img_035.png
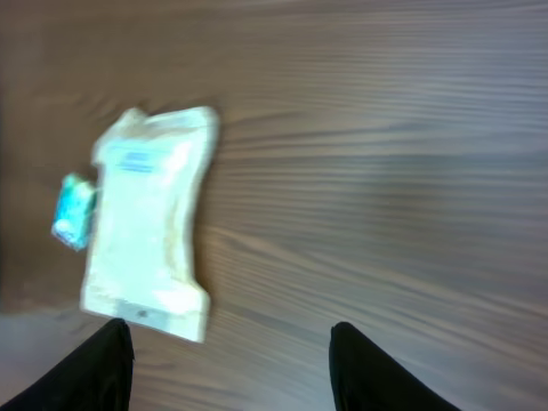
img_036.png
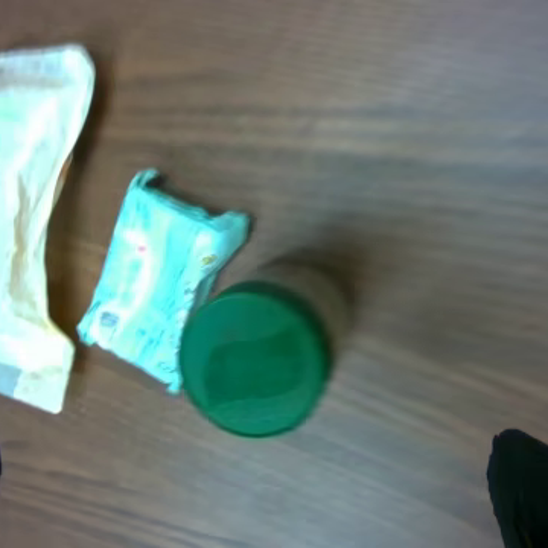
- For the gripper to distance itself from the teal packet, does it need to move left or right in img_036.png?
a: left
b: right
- b
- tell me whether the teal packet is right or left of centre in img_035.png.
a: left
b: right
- a
